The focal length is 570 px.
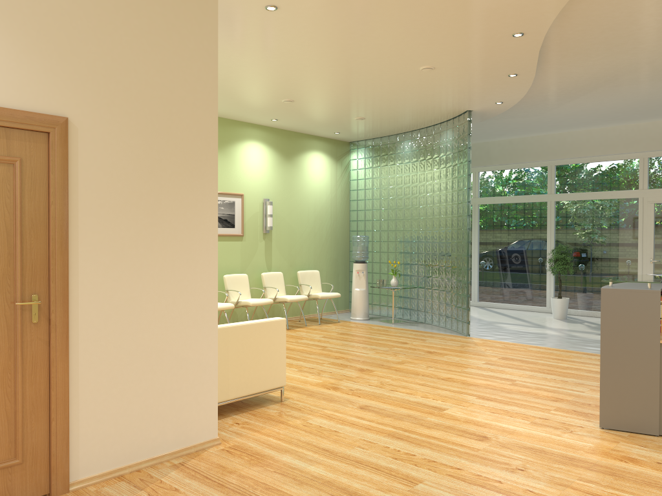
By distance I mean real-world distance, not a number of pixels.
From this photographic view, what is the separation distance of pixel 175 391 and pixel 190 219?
114 cm

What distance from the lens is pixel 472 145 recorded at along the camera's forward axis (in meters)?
12.3

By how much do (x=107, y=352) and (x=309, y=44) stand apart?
11.8ft

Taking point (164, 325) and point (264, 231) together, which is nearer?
point (164, 325)

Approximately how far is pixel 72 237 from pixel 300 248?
280 inches

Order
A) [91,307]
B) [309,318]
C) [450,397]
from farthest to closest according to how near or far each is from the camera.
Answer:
[309,318]
[450,397]
[91,307]

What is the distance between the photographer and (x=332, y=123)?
947 cm

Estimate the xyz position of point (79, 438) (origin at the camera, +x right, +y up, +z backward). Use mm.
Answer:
(-1448, -1097, -3305)

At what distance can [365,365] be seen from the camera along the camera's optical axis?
21.5 ft

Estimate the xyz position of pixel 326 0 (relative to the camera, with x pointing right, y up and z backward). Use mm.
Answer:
(-39, 1979, -4587)

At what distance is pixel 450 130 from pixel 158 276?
6.54 metres

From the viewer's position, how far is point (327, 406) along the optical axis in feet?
16.2

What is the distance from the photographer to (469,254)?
27.9ft

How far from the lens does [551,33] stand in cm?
572

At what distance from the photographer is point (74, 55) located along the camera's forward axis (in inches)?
128

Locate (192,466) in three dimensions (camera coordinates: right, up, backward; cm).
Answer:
(-87, -138, -362)

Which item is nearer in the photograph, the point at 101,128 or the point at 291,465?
the point at 101,128

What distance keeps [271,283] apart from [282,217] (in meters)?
1.22

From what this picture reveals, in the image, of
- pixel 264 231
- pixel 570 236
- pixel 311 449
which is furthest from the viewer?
pixel 570 236

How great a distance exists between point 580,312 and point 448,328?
3.35m

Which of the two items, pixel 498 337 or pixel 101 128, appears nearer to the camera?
pixel 101 128

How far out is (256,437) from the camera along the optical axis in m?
4.16

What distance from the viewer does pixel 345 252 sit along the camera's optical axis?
36.9 ft
